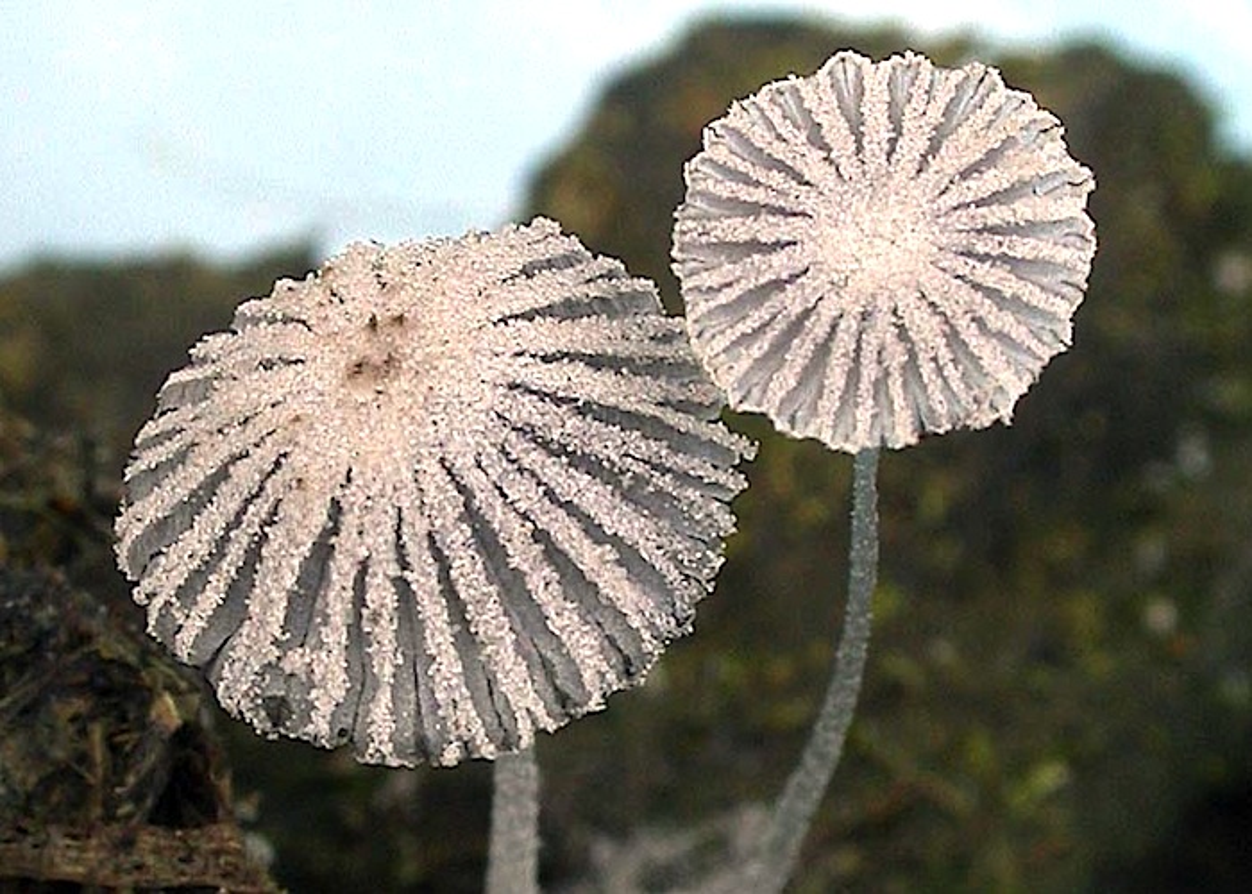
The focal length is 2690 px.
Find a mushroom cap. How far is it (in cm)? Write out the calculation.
Position in the image: (433, 497)
Endpoints: (138, 589), (718, 406)
Span in pixels = sqrt((718 - 138)**2 + (589 - 406)**2) = 608 px
Physical span ~ 1.2 cm
Depth = focal length * physical span / span in pixels = 2690 * 1.2 / 608 = 5.3 cm
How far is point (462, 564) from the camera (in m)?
0.052
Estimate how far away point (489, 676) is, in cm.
5.3
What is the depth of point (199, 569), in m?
0.054
